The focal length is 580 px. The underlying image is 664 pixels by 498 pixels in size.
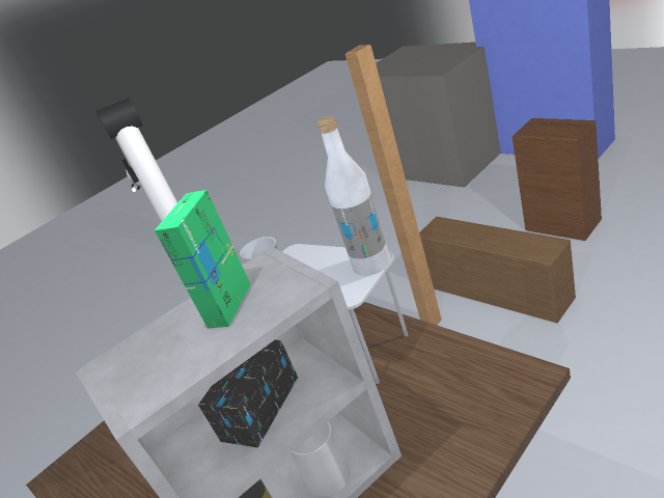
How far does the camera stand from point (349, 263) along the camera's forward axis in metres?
1.154

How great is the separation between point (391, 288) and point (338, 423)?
11.19 inches

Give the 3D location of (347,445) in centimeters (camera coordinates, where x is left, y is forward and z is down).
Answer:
(-2.7, 103.3, 34.9)

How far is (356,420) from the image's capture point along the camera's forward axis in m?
1.037

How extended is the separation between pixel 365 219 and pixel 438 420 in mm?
385

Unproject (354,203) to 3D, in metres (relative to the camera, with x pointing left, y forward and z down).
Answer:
(-0.039, 1.017, -0.079)

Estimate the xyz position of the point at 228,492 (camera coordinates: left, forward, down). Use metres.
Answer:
(0.139, 0.797, 0.330)

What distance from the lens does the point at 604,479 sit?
1.718 metres

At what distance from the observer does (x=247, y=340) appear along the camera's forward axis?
75.5 cm

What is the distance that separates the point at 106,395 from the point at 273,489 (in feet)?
1.276

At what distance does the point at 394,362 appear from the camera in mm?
1193

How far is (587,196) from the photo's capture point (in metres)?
2.603

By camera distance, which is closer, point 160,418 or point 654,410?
point 160,418

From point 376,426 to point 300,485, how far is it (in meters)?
0.168

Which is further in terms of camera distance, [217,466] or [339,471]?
[339,471]

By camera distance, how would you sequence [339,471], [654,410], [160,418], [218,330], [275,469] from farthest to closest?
[654,410] → [275,469] → [339,471] → [218,330] → [160,418]

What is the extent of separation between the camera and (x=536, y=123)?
2.652 metres

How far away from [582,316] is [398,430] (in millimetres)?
1530

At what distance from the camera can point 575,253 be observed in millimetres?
2631

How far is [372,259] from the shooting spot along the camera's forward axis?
107.9 centimetres

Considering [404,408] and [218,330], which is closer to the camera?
[218,330]

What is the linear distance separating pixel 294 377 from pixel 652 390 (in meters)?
1.536

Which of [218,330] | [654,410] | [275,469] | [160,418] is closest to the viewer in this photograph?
[160,418]
